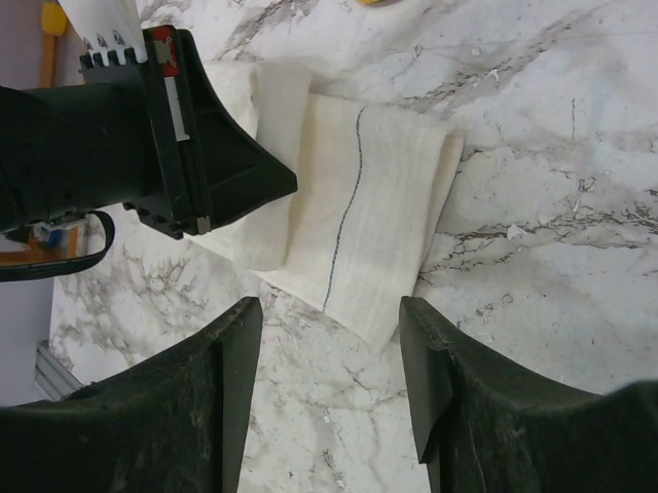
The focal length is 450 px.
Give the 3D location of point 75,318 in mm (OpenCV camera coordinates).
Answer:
(-375, 108, 675)

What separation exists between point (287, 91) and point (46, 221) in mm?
170

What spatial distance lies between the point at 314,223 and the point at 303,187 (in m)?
0.030

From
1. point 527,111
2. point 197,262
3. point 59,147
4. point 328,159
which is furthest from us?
point 197,262

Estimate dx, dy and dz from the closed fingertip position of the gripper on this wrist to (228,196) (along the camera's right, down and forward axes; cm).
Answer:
(-5.8, -4.8, 11.1)

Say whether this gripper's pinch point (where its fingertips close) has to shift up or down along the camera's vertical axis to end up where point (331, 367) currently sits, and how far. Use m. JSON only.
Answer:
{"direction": "down", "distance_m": 0.070}

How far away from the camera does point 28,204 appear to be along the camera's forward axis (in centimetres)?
18.4

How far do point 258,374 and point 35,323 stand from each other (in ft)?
1.931

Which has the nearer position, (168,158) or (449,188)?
(168,158)

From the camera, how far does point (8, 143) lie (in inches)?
6.82

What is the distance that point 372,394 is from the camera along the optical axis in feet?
0.990

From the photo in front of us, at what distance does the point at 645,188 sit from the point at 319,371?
0.240 metres

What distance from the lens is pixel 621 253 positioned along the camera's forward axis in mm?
204

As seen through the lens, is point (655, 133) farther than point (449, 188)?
No

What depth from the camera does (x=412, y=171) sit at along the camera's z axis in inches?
11.16

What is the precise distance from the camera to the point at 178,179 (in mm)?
214

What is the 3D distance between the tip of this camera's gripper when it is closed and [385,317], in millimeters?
155

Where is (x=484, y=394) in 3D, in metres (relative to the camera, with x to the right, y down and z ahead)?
(0.024, 0.023, 0.066)

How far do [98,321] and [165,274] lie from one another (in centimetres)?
19.6

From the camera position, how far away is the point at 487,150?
0.823ft

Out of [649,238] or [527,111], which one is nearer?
[649,238]

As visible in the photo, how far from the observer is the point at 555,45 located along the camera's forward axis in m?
0.226

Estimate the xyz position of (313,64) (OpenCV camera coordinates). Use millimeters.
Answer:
(-12, -142, 348)

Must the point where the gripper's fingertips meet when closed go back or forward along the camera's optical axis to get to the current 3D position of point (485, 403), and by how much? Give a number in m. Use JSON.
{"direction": "back", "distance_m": 0.087}

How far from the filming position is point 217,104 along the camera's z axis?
235 millimetres

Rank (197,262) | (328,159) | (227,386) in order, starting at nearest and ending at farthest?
1. (227,386)
2. (328,159)
3. (197,262)

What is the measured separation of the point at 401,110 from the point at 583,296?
158mm
